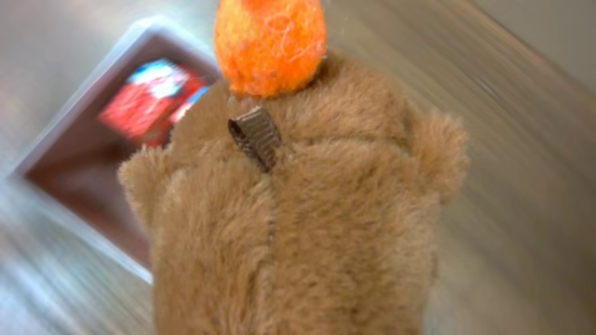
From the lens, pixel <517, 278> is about 0.361 metres away.
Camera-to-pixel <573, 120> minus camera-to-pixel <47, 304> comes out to 0.100 metres.
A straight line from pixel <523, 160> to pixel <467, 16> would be 0.220 metres long.
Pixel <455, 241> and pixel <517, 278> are 0.086 metres apart.
